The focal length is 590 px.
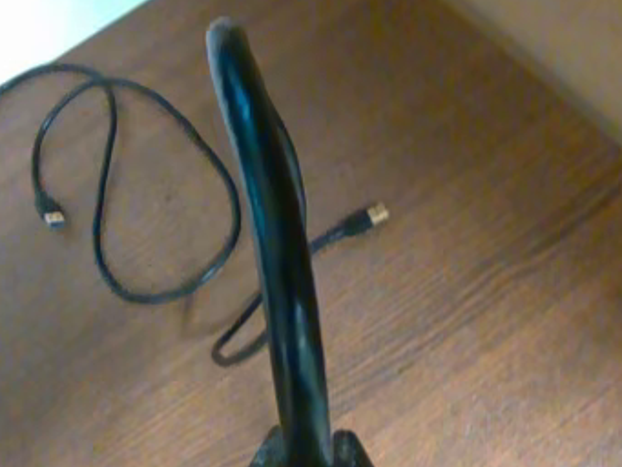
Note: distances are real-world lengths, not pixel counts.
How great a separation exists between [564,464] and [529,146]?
213 mm

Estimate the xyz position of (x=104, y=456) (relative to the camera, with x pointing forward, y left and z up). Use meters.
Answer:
(0.384, 0.134, -0.145)

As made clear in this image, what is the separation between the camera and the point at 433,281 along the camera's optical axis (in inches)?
15.38

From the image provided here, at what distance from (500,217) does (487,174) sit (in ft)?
0.116

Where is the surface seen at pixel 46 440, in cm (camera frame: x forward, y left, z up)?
(39.7, 17.8, -13.9)

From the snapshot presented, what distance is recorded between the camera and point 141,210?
0.463m

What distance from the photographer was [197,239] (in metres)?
0.441

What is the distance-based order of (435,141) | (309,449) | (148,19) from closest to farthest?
(309,449) < (435,141) < (148,19)

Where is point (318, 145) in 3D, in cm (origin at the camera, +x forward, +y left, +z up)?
(45.7, -0.6, 6.8)

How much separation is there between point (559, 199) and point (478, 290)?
0.282ft

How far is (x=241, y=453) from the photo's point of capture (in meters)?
0.367

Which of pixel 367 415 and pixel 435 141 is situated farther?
pixel 435 141

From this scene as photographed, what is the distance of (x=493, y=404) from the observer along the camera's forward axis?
0.350 metres

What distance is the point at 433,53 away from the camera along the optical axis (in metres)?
0.473

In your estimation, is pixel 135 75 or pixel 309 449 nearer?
pixel 309 449

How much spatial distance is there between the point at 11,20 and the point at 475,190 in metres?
0.414

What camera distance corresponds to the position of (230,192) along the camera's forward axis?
45.3 cm

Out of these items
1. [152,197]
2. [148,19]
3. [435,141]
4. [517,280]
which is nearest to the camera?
[517,280]

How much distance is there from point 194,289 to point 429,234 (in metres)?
0.170

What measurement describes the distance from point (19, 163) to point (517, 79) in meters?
0.415

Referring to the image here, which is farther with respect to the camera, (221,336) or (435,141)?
(435,141)

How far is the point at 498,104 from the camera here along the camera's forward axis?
440mm

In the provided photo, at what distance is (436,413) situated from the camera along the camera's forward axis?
35.4 cm
